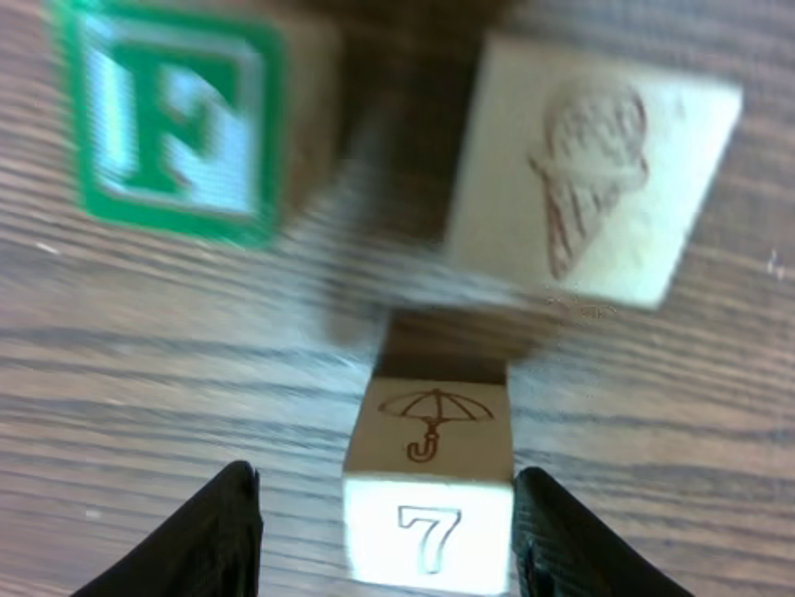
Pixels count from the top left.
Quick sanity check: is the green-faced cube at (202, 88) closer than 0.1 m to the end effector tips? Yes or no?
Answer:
yes
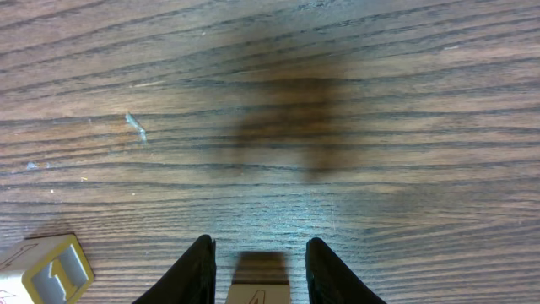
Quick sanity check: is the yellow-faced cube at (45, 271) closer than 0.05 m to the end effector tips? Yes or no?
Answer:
no
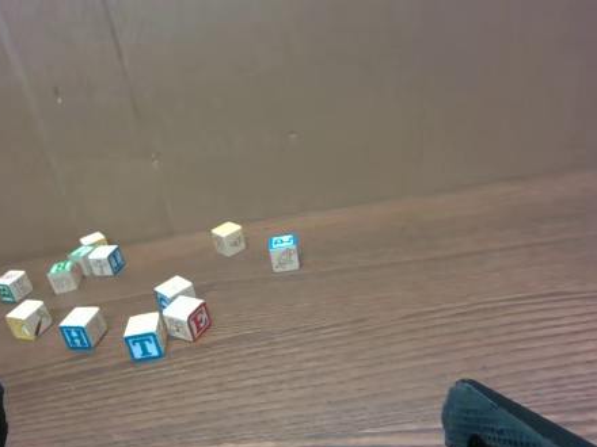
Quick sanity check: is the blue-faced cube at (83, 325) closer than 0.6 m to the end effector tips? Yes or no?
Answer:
yes
